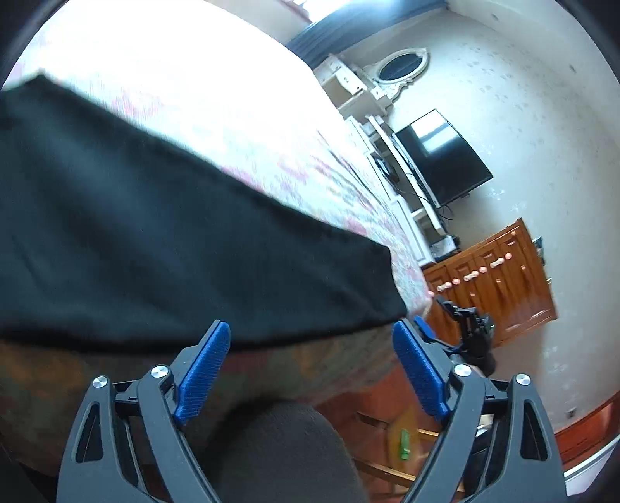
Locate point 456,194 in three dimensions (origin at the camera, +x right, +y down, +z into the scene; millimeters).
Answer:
(1076, -478, 1464)

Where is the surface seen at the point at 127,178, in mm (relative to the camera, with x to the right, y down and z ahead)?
(-156, -69, 149)

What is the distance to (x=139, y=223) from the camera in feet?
0.487

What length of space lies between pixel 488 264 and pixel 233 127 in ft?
4.842

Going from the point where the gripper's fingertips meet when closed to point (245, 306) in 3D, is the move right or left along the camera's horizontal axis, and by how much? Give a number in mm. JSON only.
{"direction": "left", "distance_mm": 54}

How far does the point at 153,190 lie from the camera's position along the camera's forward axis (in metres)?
0.167

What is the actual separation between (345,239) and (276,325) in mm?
203

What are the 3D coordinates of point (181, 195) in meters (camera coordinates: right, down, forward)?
(-0.118, -0.059, 0.189)

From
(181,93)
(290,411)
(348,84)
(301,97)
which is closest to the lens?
(290,411)

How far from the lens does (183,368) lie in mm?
76

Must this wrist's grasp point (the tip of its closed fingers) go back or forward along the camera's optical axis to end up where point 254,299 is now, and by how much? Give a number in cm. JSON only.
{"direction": "forward", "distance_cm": 7.2}

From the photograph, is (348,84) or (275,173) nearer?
(275,173)

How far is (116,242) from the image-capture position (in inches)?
5.05

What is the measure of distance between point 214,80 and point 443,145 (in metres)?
1.885

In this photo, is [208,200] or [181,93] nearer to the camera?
[208,200]

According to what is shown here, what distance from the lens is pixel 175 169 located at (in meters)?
0.190

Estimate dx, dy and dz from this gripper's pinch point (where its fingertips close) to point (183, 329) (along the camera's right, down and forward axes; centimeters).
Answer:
(-8.7, 1.3, 1.2)

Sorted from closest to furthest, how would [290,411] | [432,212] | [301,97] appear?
1. [290,411]
2. [301,97]
3. [432,212]

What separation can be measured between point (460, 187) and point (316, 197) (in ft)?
5.185

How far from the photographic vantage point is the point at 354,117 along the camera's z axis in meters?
2.190

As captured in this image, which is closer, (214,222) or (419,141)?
(214,222)

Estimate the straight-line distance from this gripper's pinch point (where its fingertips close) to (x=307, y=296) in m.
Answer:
0.124

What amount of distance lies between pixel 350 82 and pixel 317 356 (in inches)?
107.44

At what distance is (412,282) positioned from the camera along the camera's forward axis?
0.616 meters

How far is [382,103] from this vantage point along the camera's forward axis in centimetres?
217.2

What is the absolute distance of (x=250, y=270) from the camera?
21.4cm

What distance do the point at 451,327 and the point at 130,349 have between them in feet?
5.116
